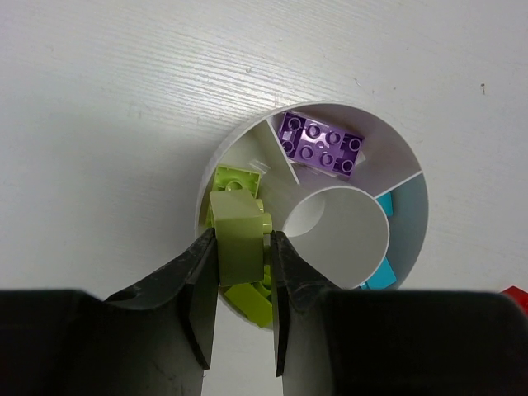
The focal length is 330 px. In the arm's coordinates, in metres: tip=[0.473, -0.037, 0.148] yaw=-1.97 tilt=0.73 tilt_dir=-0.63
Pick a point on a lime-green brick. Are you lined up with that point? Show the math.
Lime-green brick: pixel (238, 221)
Going straight down, the gripper lands at: (246, 237)
Offset right in the picture ≈ -0.006 m
Offset up in the picture ≈ 0.011 m
Picture right, in the arm's axes = (cos(yaw), sin(yaw)) = (cos(-1.97), sin(-1.97)) = (-0.389, -0.921)
Picture up, in the arm's axes = (-sin(yaw), cos(yaw)) = (0.921, -0.389)
Move = offset right × picture right + offset up × picture up = -0.006 × (-0.389, -0.921) + 0.011 × (0.921, -0.389) = (0.012, 0.001) m
Target = tip + move = (0.473, -0.037) + (0.012, 0.001) = (0.485, -0.036) m
Length of the move = √(0.012² + 0.001²) = 0.012 m
Lined up (within 0.02 m)? 0.012 < 0.02, so yes
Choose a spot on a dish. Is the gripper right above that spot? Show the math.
Dish: pixel (330, 105)
Going straight down, the gripper lands at: (246, 237)
Offset right in the picture ≈ 0.054 m
Offset up in the picture ≈ 0.064 m
Picture right, in the arm's axes = (cos(yaw), sin(yaw)) = (cos(-1.97), sin(-1.97)) = (-0.389, -0.921)
Picture up, in the arm's axes = (-sin(yaw), cos(yaw)) = (0.921, -0.389)
Move = offset right × picture right + offset up × picture up = 0.054 × (-0.389, -0.921) + 0.064 × (0.921, -0.389) = (0.038, -0.075) m
Target = tip + move = (0.473, -0.037) + (0.038, -0.075) = (0.511, -0.112) m
Length of the move = √(0.038² + (-0.075)²) = 0.084 m
Lined up (within 0.02 m)? 0.084 ≥ 0.02, so no
